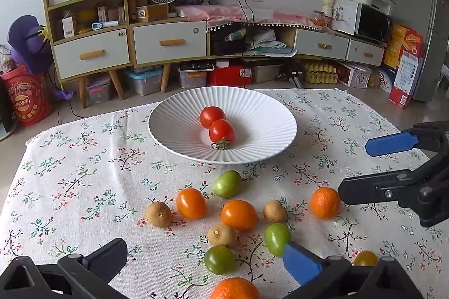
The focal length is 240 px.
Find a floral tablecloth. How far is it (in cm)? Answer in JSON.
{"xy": [88, 178], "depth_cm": 30.1}
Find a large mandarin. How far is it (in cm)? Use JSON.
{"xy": [234, 293], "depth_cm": 16.7}
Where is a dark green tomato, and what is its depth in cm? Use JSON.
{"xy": [219, 259], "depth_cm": 20.4}
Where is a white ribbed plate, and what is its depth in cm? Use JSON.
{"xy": [265, 119], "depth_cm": 35.3}
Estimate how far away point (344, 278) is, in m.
0.079
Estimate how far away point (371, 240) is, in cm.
23.2
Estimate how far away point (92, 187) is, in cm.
28.9
